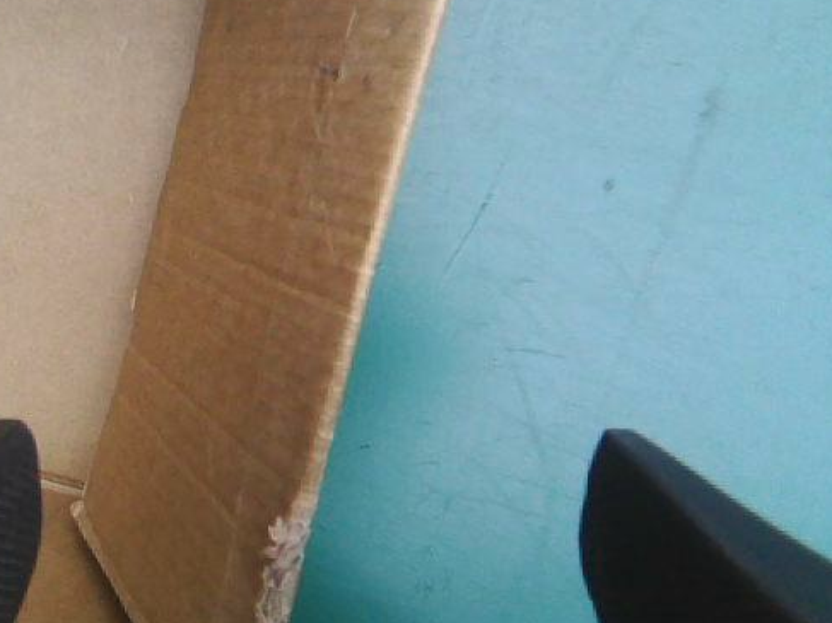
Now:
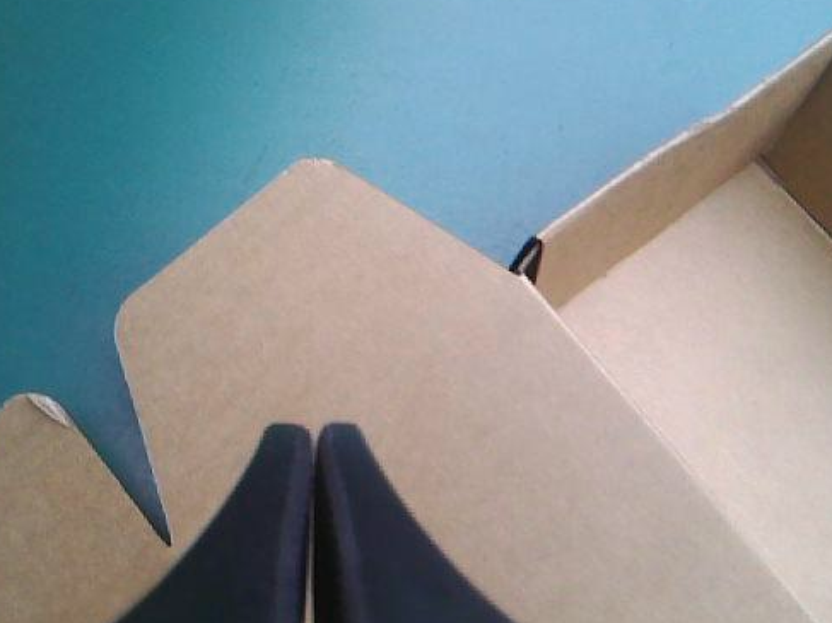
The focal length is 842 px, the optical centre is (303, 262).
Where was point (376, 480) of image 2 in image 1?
on the gripper
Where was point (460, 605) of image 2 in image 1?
on the gripper
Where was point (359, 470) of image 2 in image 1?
on the gripper
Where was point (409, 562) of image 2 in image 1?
on the gripper
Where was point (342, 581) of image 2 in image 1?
on the gripper
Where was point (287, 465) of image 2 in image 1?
on the gripper
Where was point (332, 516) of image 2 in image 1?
on the gripper
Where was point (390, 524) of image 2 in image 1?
on the gripper
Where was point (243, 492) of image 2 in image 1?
on the gripper
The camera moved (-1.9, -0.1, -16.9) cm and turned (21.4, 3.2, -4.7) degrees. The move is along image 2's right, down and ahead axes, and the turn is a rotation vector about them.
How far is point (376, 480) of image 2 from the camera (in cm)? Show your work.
Match in image 1: it moves with the camera, so can't triangulate
Depth ≈ 10.0 cm
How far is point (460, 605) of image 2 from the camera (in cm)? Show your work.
Match in image 1: it moves with the camera, so can't triangulate
Depth ≈ 7.5 cm
